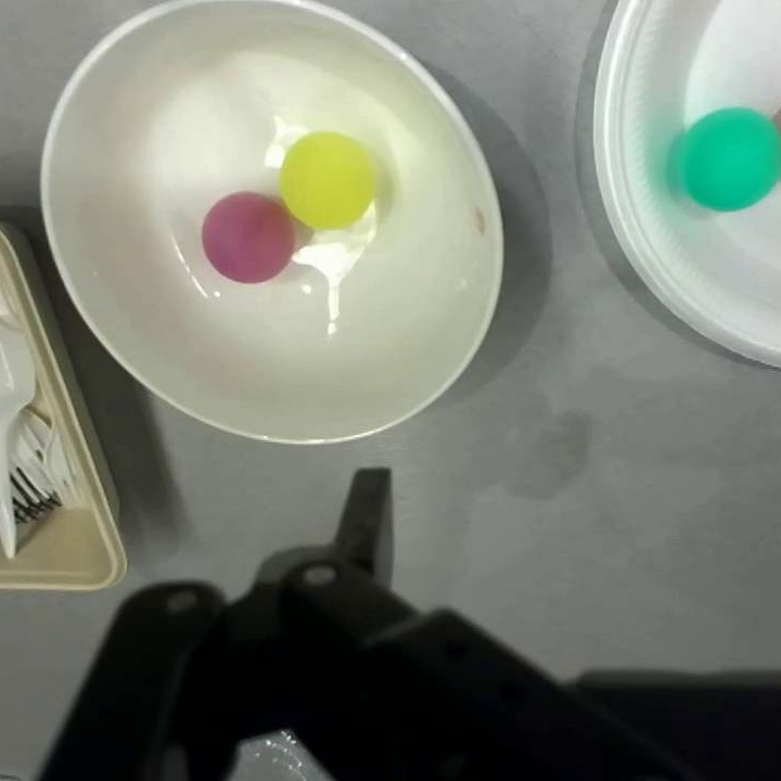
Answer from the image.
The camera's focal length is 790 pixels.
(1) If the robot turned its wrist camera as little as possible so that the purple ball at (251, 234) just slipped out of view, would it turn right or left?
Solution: Right.
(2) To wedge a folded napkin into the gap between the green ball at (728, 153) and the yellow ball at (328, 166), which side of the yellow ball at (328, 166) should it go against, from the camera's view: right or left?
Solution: Right.
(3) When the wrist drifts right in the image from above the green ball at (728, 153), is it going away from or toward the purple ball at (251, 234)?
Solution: Away from.
